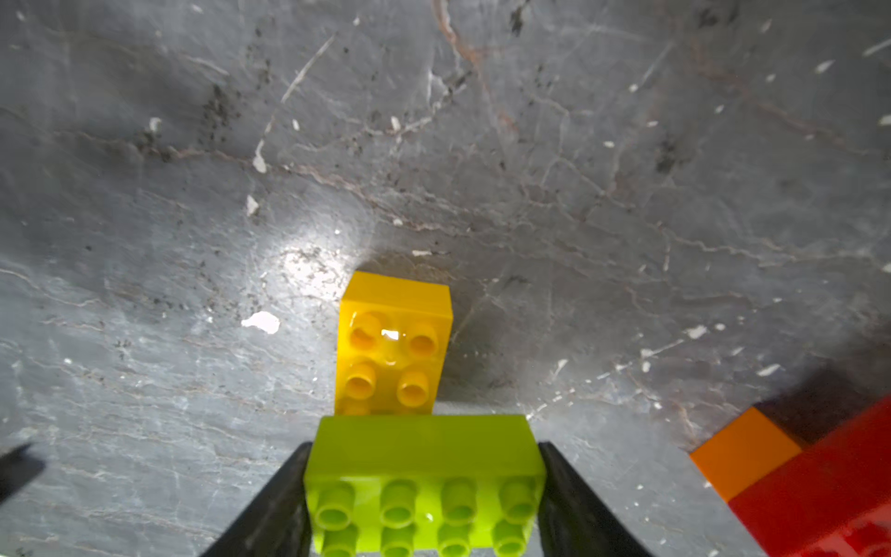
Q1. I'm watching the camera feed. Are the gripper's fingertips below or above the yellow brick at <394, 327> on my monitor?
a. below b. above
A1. a

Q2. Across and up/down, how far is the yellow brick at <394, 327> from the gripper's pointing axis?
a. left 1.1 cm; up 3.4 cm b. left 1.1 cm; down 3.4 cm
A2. a

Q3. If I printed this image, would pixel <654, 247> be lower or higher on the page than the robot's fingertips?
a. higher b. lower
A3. a

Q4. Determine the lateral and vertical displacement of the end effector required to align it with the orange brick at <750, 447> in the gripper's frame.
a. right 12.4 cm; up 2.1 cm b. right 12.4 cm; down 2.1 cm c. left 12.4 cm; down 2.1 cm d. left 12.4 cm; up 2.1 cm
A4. b

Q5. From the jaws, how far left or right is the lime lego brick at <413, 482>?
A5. left 0.5 cm

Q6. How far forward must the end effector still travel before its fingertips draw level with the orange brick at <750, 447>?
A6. 2.0 cm

